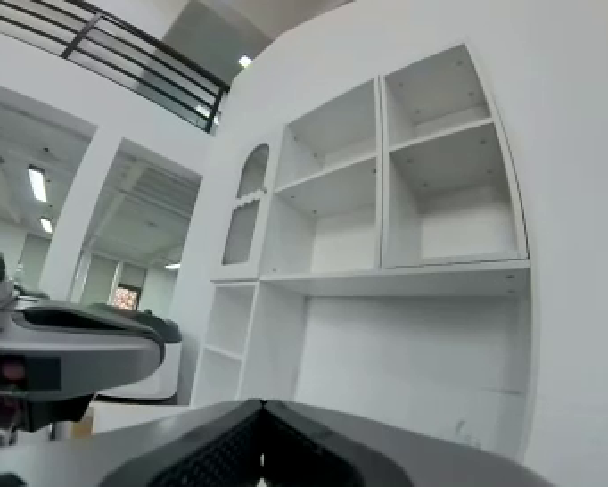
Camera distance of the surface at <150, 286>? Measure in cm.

around 616.1 centimetres

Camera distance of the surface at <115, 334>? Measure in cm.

around 12.0 centimetres

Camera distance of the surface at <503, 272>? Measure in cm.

around 44.3 centimetres

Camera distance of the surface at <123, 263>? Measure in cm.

around 585.8 centimetres

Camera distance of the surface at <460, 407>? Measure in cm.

around 57.3 centimetres

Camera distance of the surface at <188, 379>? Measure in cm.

around 140.5 centimetres

